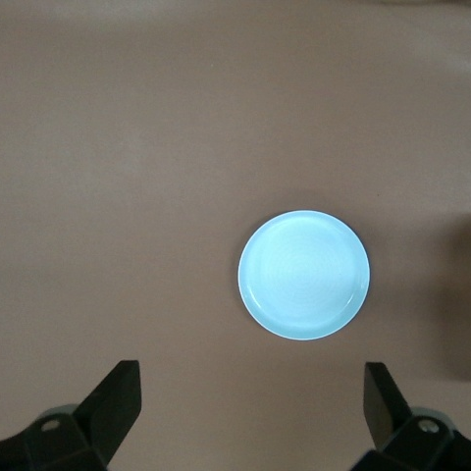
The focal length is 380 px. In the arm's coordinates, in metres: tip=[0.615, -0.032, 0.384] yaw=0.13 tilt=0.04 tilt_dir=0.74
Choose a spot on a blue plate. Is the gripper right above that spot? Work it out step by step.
Blue plate: pixel (301, 275)
Going straight down, the gripper lands at: (260, 265)
Error right in the image ≈ 0.058 m
Error up in the image ≈ -0.016 m
Image right, in the arm's axes = (cos(yaw), sin(yaw)) = (cos(0.13), sin(0.13)) = (0.992, 0.130)
Image up, in the arm's axes = (-sin(yaw), cos(yaw)) = (-0.130, 0.992)
Move = error right × image right + error up × image up = 0.058 × (0.992, 0.130) + (-0.016) × (-0.130, 0.992) = (0.060, -0.008) m
Goal = tip + move = (0.615, -0.032) + (0.060, -0.008) = (0.675, -0.040) m
Length of the move = √(0.060² + (-0.008)²) = 0.061 m
Lined up (within 0.02 m)? 0.061 ≥ 0.02, so no
